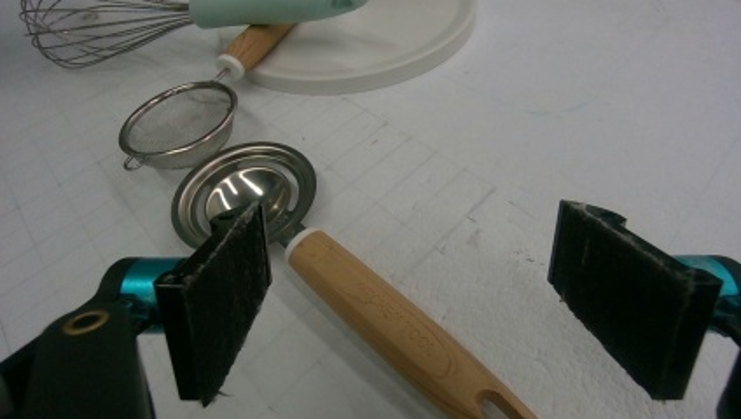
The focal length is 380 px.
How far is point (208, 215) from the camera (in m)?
0.19
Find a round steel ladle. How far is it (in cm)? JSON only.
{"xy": [434, 362], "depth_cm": 13.0}
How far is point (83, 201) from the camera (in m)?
0.22
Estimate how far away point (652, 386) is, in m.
0.07
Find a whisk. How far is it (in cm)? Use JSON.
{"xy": [83, 30], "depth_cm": 35.9}
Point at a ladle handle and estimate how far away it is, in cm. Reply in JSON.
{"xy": [397, 329], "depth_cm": 13.8}
